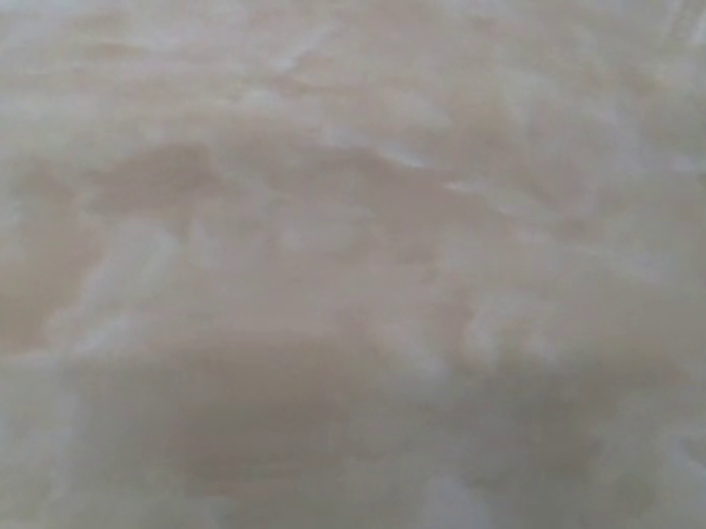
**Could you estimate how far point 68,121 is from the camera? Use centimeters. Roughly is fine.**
About 24 centimeters.

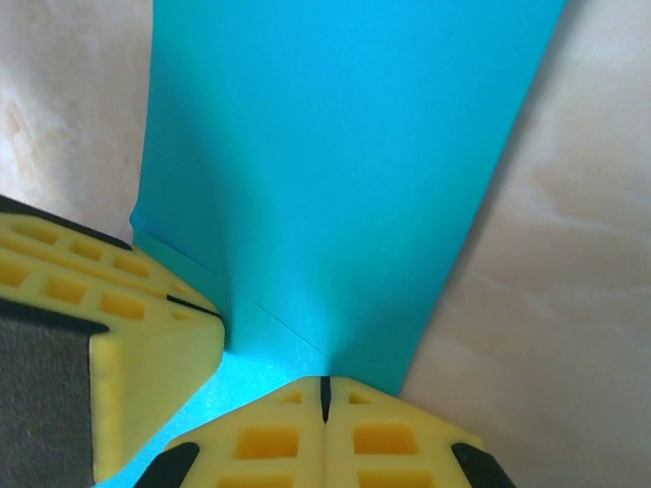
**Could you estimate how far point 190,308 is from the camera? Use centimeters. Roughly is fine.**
About 10 centimeters.

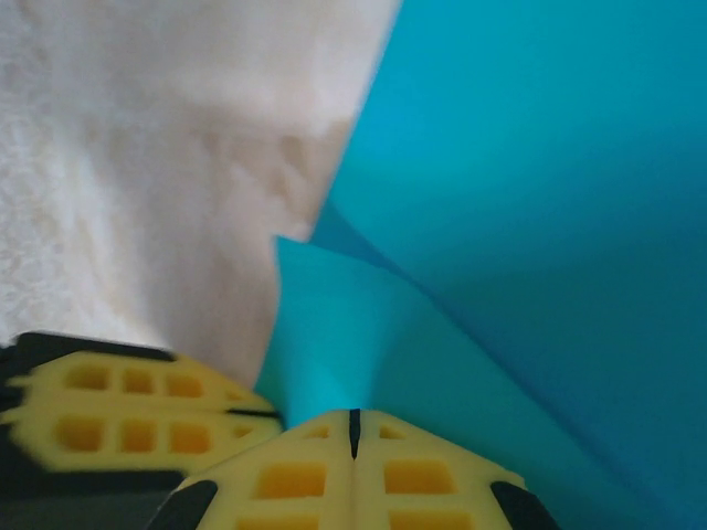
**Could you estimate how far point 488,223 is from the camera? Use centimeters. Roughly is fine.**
About 8 centimeters.

